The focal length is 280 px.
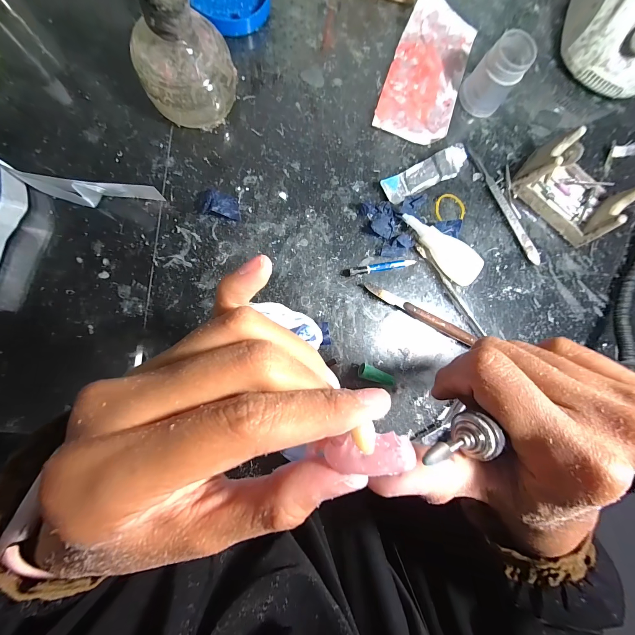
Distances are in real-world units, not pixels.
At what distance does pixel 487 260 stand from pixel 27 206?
0.421 metres

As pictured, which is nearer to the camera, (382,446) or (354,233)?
(382,446)

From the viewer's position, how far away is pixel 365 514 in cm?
27.8

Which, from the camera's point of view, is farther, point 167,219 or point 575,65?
point 575,65

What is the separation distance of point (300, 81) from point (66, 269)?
0.905ft

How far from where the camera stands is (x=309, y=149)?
0.268 meters

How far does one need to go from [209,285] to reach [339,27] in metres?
0.291

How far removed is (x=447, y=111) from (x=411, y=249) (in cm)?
15.1

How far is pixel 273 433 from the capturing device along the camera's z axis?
0.070m

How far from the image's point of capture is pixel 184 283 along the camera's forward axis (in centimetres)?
24.5

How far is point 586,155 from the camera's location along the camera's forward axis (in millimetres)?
301

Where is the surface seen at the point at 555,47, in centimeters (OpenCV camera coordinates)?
(26.3, -29.9, 30.6)

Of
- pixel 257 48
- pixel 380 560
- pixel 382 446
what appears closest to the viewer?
pixel 382 446

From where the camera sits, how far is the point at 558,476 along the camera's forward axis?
87mm

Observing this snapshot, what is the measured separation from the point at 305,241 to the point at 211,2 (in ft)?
0.800

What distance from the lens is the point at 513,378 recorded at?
0.098 metres

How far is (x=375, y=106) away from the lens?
0.904 feet

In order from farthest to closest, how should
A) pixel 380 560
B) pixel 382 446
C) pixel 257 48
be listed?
pixel 257 48 → pixel 380 560 → pixel 382 446

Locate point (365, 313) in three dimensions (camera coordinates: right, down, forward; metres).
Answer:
(0.046, -0.003, 0.264)

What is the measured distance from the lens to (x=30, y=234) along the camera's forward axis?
0.787ft

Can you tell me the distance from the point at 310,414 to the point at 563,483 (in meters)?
0.084

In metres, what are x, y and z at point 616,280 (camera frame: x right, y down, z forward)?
(0.317, -0.039, 0.293)

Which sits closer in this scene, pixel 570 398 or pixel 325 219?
pixel 570 398
